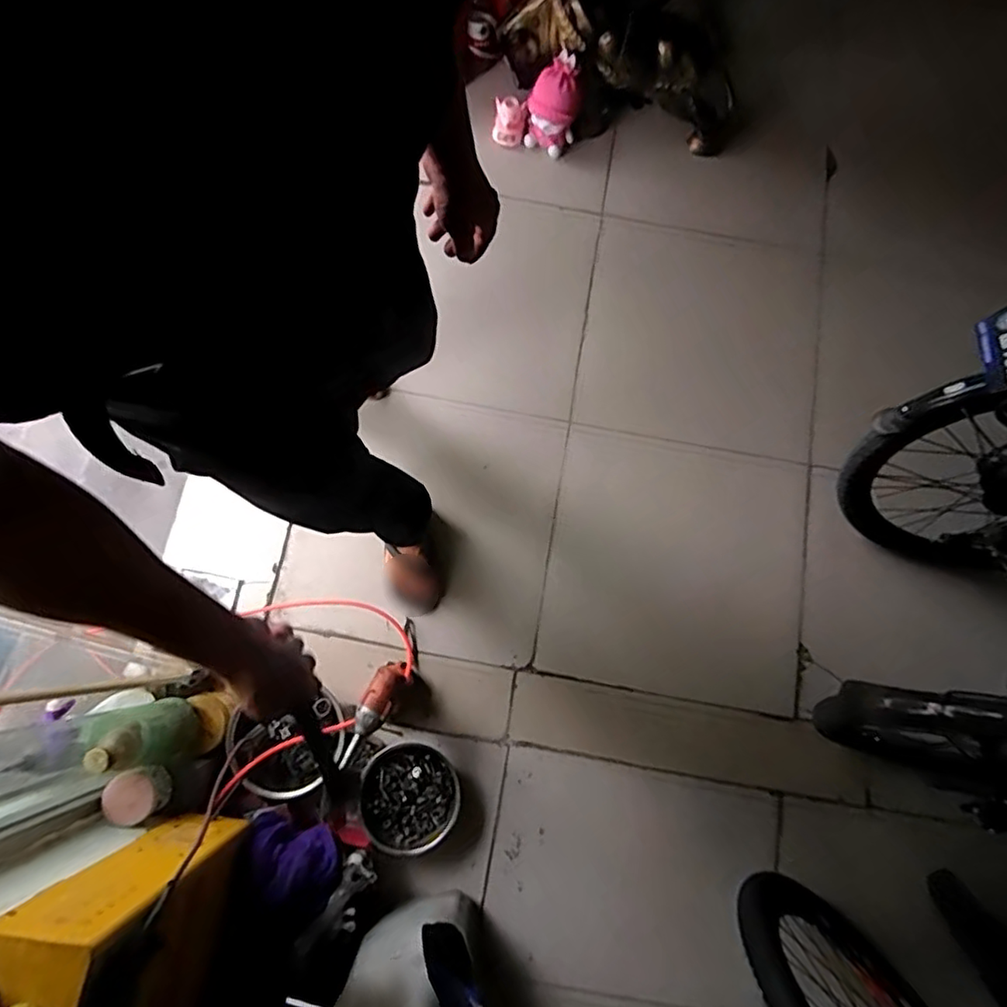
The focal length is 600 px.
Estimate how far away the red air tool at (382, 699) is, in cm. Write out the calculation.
Edges: (402, 662), (358, 735)
Actual size across the view ≈ 15.7 cm
Size in the image = √((402 − 358)² + (735 − 662)²) = 85 px
Distance from the camera = focal length × actual size ÷ size in the image = 600 × 15.7 ÷ 85 = 110.8 cm
